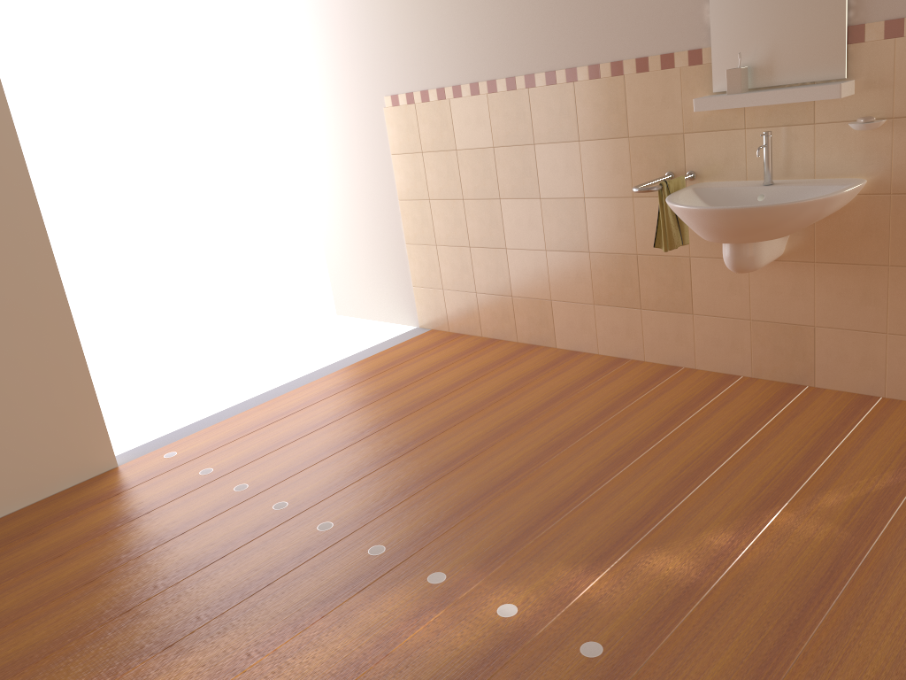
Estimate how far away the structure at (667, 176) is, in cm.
327.2
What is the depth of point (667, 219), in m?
3.227
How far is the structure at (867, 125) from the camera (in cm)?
278.6
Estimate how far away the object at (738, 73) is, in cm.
300.7
